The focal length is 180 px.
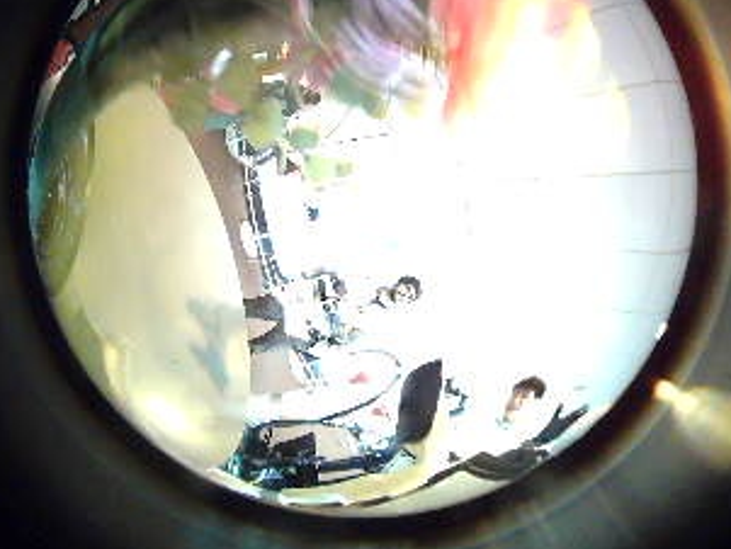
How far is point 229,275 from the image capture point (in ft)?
2.087

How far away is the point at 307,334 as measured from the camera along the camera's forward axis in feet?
1.490

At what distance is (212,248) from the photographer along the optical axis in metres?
0.537

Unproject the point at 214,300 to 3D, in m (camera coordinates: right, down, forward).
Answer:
(-0.456, 0.133, 0.510)

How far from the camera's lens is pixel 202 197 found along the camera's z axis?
477mm

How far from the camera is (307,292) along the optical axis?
46.8 centimetres

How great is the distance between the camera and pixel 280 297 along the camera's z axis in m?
0.466

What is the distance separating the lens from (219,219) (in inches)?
23.56

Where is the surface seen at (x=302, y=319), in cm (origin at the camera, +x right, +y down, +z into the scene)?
(-14.7, 11.6, 46.1)

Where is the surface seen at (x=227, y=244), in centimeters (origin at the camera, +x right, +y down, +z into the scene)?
(-55.2, -6.5, 64.6)

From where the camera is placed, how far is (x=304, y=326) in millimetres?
458

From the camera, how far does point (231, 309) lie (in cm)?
60.5
